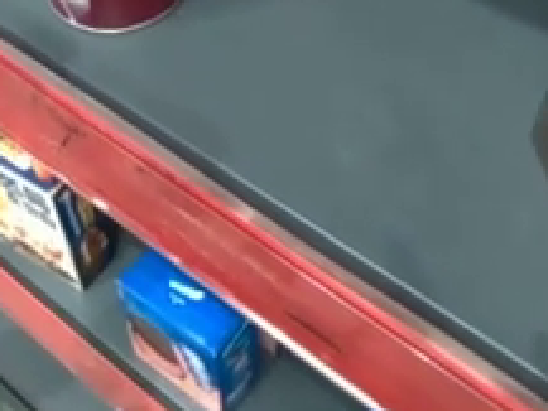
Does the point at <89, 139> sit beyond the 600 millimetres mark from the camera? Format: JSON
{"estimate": false}

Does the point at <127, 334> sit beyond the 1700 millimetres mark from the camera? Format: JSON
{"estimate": false}

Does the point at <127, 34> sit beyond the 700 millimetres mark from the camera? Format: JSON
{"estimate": false}

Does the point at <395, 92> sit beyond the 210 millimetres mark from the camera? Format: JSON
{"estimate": true}

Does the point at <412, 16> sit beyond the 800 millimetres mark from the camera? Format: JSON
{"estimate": false}

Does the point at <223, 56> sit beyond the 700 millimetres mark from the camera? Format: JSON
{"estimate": false}

